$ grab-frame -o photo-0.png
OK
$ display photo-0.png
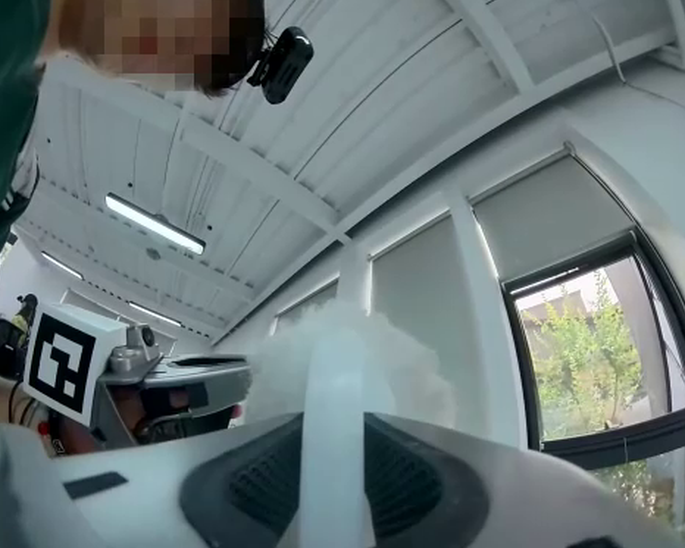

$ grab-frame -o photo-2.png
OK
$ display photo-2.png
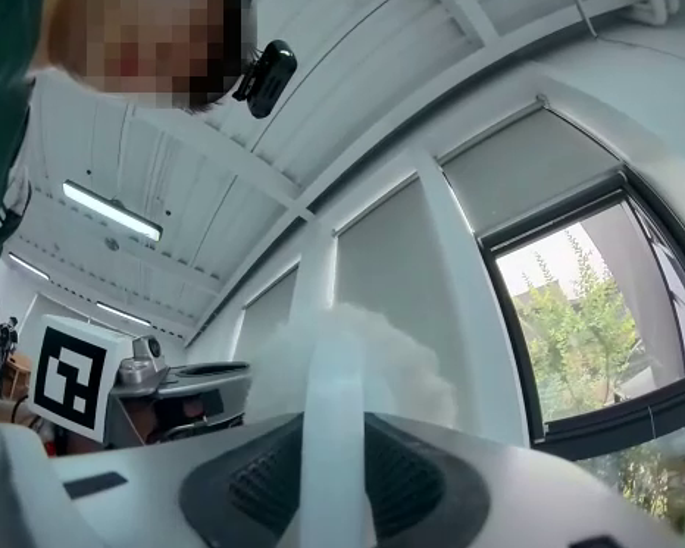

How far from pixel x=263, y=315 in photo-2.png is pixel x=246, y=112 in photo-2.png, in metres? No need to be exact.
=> About 1.7 metres, straight-line.
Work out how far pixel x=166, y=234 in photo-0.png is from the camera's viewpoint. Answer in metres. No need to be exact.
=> 1.8 metres or so.
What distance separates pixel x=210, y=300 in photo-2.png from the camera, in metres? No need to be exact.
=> Depth: 3.2 metres.
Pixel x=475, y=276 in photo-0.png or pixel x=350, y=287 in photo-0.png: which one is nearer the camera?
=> Going with pixel x=475, y=276 in photo-0.png.
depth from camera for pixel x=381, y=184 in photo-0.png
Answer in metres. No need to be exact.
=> Somewhere near 1.5 metres.
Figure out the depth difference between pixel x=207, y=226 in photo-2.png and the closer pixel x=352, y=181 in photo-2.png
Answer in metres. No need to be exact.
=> I'd say 0.5 metres.
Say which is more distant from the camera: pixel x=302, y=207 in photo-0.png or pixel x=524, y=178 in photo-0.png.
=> Pixel x=302, y=207 in photo-0.png sits farther back.
